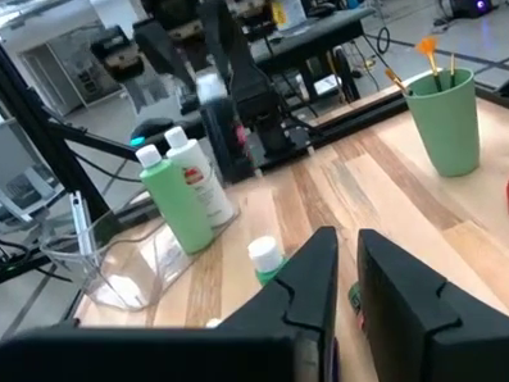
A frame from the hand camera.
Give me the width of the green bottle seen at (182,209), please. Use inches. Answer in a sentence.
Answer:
Measured across, the green bottle seen at (182,209) comes to 2.1 in.
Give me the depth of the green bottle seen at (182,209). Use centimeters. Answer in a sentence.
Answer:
Looking through the camera, the green bottle seen at (182,209) is about 59.4 cm away.
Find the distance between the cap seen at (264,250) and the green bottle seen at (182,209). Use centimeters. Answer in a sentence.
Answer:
The actual distance between the cap seen at (264,250) and the green bottle seen at (182,209) is close to 25.8 cm.
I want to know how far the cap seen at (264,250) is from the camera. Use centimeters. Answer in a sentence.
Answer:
Seen from the camera, the cap seen at (264,250) lies at a depth of 37.9 cm.
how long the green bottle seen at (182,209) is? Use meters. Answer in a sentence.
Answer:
Measured along its longest side, the green bottle seen at (182,209) is about 0.171 m.
